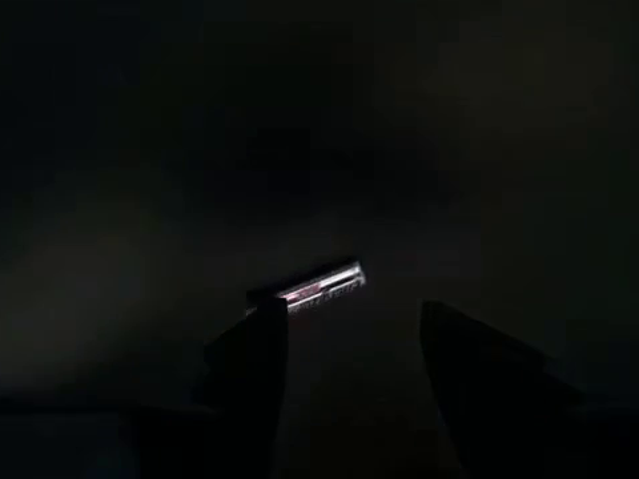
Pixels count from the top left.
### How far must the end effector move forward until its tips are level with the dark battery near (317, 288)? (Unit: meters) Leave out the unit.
0.050

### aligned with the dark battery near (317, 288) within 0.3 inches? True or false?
False.

